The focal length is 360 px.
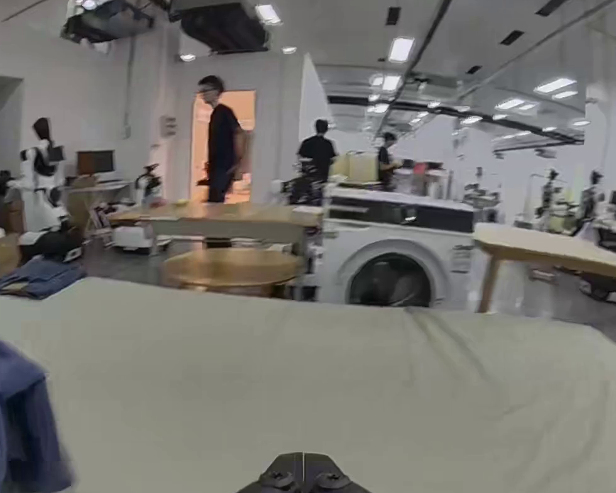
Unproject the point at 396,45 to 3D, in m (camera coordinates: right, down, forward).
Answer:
(1.672, -3.879, 6.101)

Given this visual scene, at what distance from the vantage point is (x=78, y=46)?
4356 millimetres

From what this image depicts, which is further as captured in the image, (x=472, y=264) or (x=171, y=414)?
(x=472, y=264)

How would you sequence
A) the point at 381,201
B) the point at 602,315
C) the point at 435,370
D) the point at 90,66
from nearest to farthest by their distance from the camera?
the point at 435,370 → the point at 381,201 → the point at 602,315 → the point at 90,66

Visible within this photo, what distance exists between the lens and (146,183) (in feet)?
11.583

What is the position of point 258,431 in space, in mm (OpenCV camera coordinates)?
(-68, 252, 442)

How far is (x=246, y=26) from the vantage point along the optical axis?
4.905 meters

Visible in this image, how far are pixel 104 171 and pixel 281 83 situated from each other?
328.4cm

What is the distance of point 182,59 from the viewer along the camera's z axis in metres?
5.943

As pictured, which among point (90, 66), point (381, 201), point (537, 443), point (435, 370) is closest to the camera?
point (537, 443)

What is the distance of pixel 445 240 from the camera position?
1.282 m

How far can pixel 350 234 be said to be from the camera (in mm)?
1322

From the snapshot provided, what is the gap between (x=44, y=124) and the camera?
2.912 metres

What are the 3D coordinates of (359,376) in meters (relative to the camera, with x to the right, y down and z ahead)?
(0.093, 0.230, 0.602)

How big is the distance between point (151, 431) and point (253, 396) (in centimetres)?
17.1

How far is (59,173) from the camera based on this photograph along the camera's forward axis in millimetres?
3210

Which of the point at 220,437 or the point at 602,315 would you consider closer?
the point at 220,437

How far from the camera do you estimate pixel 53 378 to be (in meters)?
0.491

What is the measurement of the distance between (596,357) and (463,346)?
0.396m

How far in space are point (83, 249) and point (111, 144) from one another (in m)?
2.715

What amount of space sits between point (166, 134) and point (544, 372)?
6533 millimetres

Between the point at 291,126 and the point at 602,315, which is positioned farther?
the point at 291,126

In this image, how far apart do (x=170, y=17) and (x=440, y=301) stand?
6069 mm
